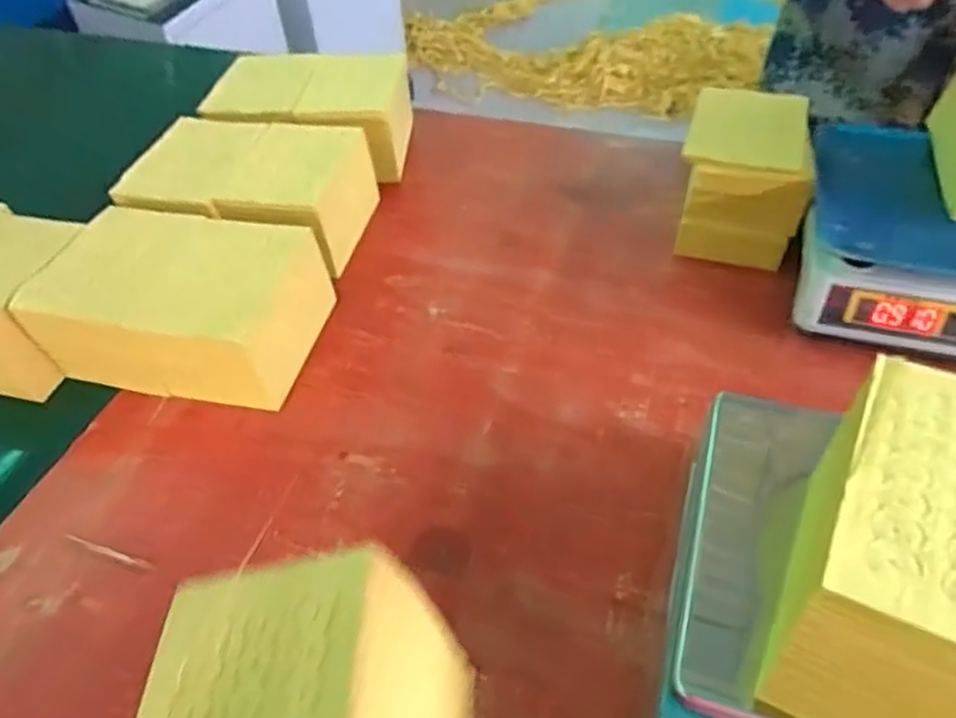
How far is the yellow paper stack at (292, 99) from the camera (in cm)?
90.2
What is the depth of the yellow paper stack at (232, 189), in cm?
80.1
